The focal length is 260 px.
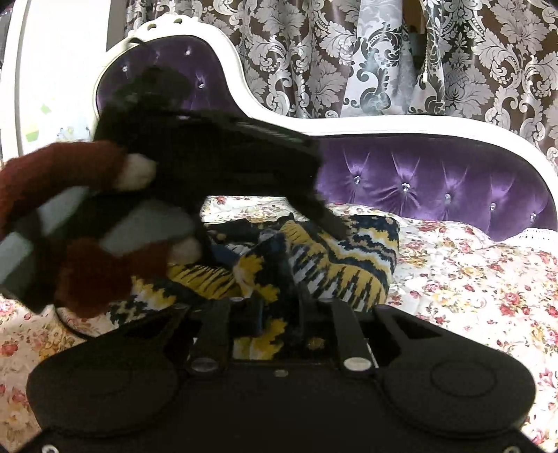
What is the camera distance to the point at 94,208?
0.330 feet

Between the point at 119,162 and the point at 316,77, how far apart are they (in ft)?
1.725

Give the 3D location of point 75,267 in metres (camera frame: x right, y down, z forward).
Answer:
(-0.093, 0.017, 0.090)

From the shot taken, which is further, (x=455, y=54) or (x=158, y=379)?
(x=455, y=54)

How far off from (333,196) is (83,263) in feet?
1.512

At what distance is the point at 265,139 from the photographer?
11.9 centimetres

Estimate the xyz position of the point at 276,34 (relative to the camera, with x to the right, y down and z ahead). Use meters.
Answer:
(-0.013, -0.442, 0.471)

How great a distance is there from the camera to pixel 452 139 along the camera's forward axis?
37.8 centimetres

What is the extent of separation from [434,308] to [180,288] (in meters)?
0.247

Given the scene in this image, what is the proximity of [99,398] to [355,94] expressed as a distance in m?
0.546

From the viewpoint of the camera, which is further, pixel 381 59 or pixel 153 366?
pixel 381 59

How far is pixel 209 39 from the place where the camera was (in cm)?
54.8

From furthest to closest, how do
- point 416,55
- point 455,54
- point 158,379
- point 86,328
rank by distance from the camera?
point 416,55 > point 455,54 > point 86,328 > point 158,379

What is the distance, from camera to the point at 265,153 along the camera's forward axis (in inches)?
4.84

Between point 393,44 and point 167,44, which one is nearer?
point 393,44

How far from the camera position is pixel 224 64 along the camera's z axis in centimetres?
55.9

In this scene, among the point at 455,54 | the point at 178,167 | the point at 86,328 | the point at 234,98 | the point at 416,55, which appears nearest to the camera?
the point at 178,167

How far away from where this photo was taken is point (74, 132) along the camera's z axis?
1.969ft

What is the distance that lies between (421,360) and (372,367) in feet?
0.044

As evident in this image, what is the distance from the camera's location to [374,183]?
18.02 inches

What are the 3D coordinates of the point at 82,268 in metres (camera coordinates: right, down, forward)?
(-0.091, 0.018, 0.092)

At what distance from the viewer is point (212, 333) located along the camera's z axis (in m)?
0.069

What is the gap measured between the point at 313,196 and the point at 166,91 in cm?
11.1
